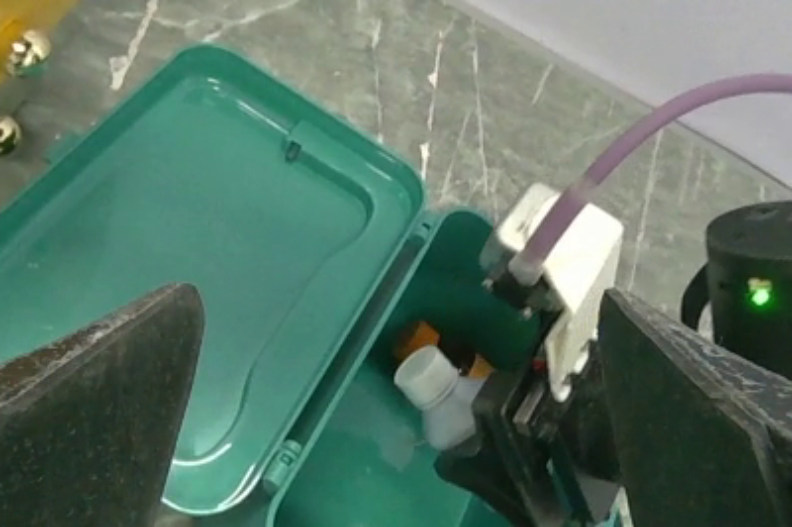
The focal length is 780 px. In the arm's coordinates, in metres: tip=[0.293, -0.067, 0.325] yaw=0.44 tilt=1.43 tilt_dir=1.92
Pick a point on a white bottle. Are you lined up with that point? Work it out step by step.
White bottle: pixel (432, 383)
Where the gripper would land if it went straight down: (74, 522)
Error right in the image ≈ 0.141 m
Error up in the image ≈ 0.071 m
Image right, in the arm's axes = (cos(yaw), sin(yaw)) = (cos(0.44), sin(0.44)) = (0.905, 0.426)
Image up, in the arm's axes = (-sin(yaw), cos(yaw)) = (-0.426, 0.905)
Move = error right * image right + error up * image up = 0.141 * (0.905, 0.426) + 0.071 * (-0.426, 0.905) = (0.097, 0.124) m
Goal = tip + move = (0.293, -0.067) + (0.097, 0.124) = (0.390, 0.057) m
Distance to move = sqrt(0.097^2 + 0.124^2) = 0.157 m
Lined up (within 0.02 m)? 0.157 >= 0.02, so no
